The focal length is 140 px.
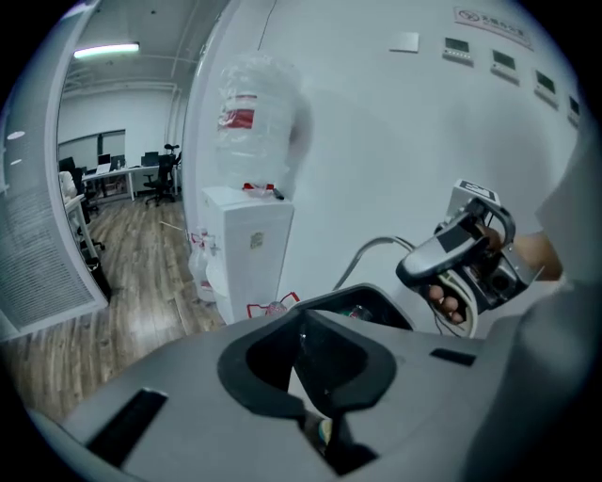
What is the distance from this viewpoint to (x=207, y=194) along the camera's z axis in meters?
0.42

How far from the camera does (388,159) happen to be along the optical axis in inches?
12.22

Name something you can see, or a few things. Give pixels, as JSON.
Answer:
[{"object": "container", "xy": [362, 304]}]

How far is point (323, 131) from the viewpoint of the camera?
0.40 metres

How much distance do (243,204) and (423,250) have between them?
16.80 inches

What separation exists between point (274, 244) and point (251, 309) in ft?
0.88

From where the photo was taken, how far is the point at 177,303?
818 millimetres

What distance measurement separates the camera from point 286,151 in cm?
45.9

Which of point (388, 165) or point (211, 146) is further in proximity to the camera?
point (211, 146)

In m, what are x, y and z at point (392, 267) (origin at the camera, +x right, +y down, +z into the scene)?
(0.269, 0.079, 0.373)

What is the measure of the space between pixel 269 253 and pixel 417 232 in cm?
51.7

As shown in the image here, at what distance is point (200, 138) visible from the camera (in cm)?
63.8

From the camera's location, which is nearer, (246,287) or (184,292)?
(246,287)

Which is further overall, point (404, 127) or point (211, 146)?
point (211, 146)

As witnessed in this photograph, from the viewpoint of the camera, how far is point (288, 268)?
68.2 centimetres

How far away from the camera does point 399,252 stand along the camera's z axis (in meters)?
0.35

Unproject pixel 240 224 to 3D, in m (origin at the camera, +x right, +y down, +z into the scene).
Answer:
(-0.186, -0.050, 0.413)

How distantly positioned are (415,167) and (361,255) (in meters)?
0.29
